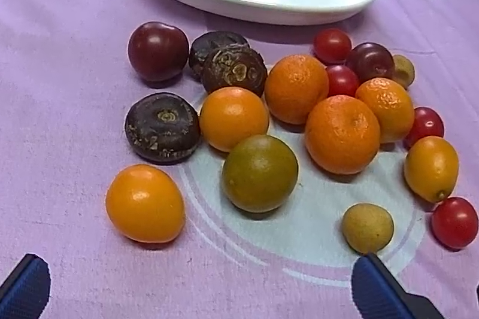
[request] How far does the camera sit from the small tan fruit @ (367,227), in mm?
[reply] 165 millimeters
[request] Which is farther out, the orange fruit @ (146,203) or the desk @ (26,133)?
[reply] the desk
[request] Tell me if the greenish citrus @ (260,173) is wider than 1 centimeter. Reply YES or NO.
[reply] YES
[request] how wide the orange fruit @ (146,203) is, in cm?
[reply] 3.6 centimeters
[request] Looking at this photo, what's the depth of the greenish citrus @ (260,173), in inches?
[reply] 6.7 inches
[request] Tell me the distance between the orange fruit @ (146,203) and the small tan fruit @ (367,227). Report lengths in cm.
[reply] 10.7 centimeters
